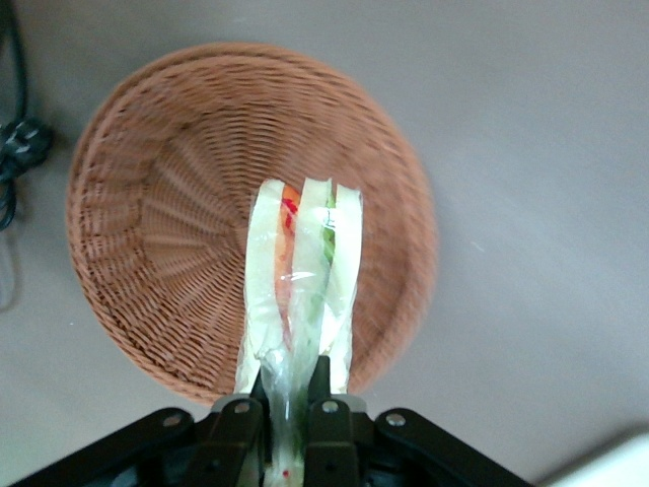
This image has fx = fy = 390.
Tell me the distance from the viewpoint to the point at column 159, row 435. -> About 4.0 in.
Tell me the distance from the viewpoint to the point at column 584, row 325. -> About 13.2 in.
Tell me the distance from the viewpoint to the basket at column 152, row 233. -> About 13.9 in.
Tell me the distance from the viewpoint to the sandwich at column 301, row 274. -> About 6.1 in.
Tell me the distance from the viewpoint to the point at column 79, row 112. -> About 13.8 in.
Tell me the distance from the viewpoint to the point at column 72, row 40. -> About 13.2 in.
